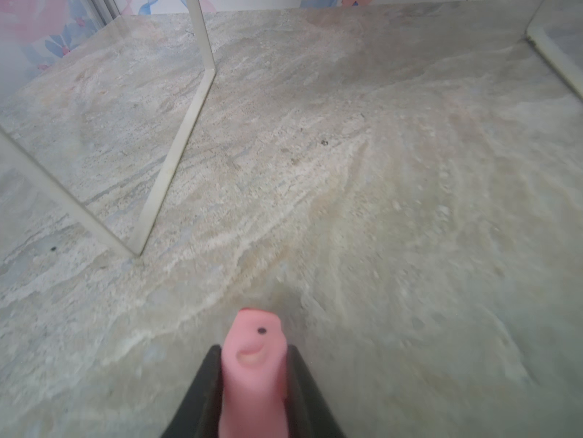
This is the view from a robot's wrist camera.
please estimate depth for the surface at 92,413
I need it in cm.
=> ~9.9 cm
Is the surface at 274,348 less than 5 cm out from the lens?
=> no
I want to know how far the surface at 391,345 is from the camera. I need it in cm.
=> ~11.5 cm
